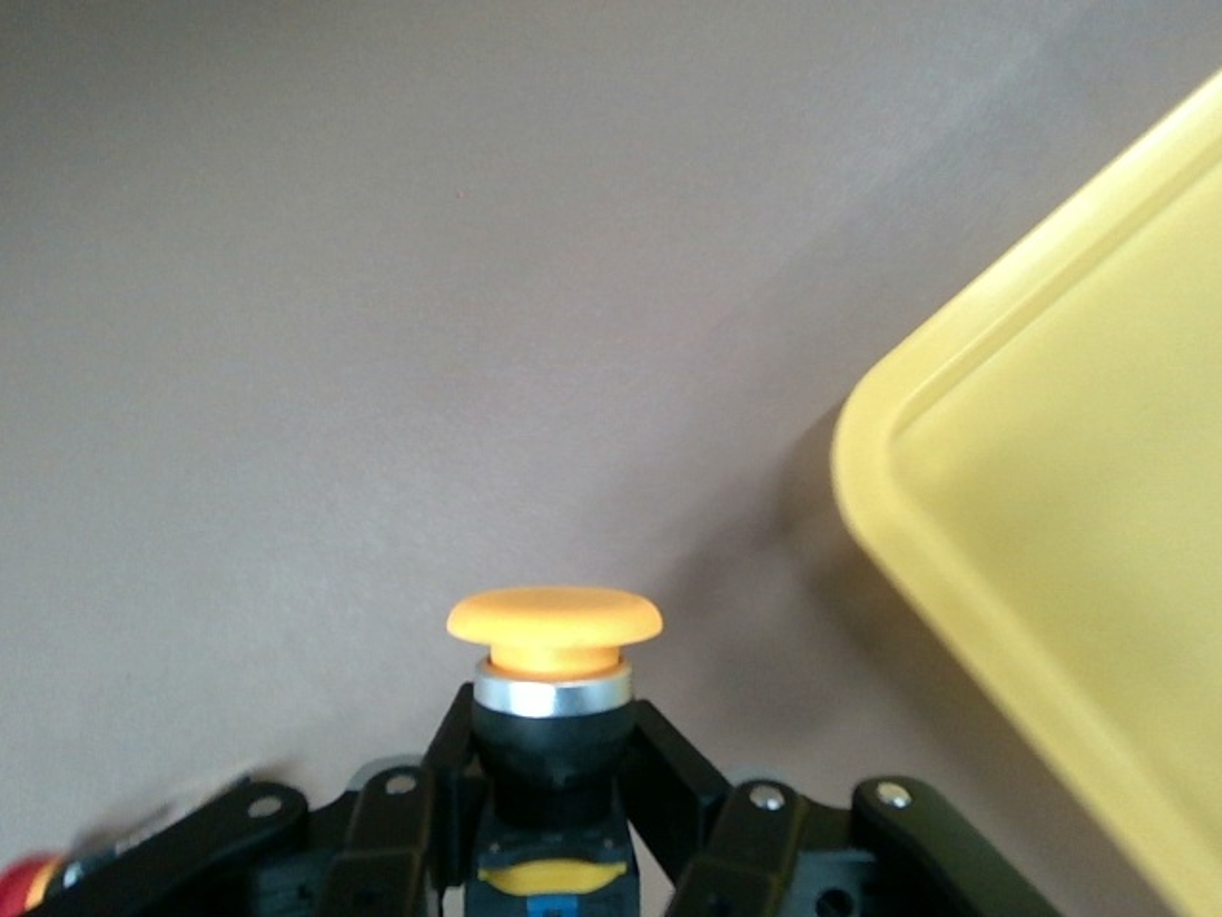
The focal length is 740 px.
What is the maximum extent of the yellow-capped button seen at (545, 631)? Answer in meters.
0.04
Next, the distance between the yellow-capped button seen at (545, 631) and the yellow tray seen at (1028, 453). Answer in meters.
0.18
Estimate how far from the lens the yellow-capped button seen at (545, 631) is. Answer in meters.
0.12
